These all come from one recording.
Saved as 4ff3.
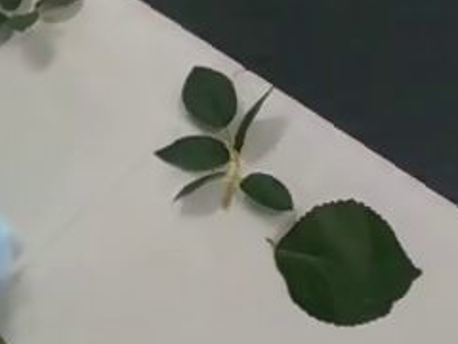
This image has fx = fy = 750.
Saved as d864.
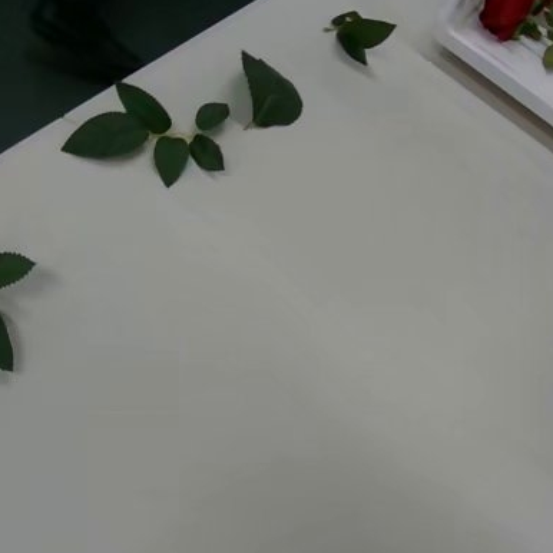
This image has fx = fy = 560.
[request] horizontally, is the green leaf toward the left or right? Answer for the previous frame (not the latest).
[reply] right
